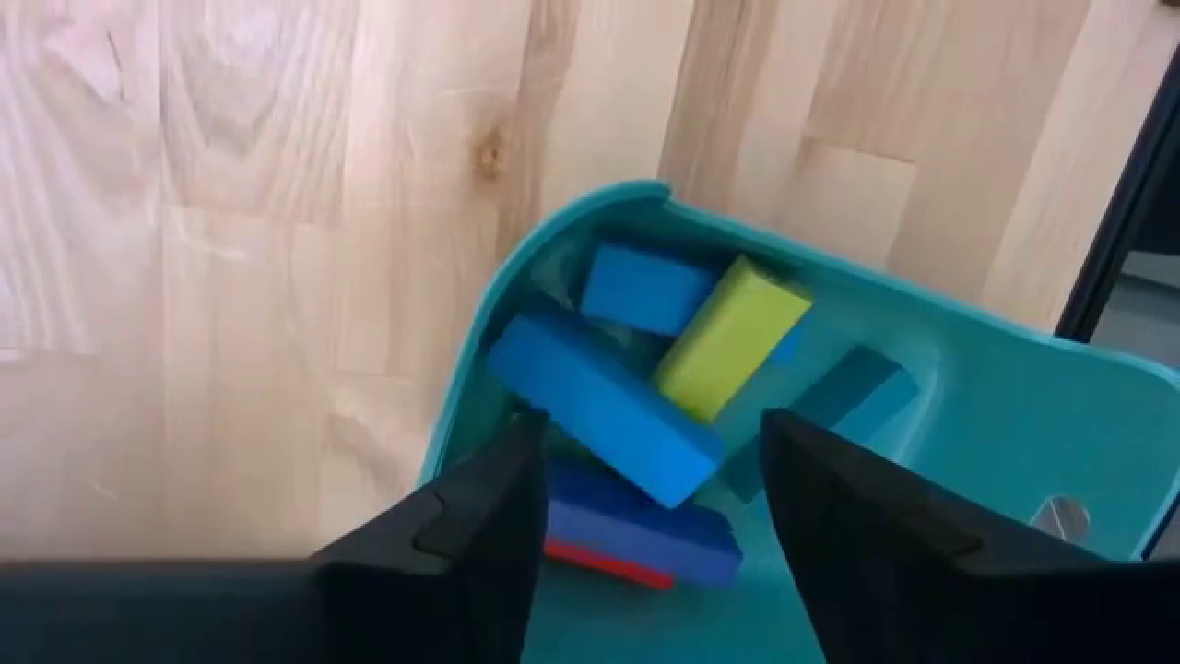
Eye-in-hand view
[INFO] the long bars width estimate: 2.7 cm.
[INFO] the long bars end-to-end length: 7.4 cm.
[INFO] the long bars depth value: 17.7 cm.
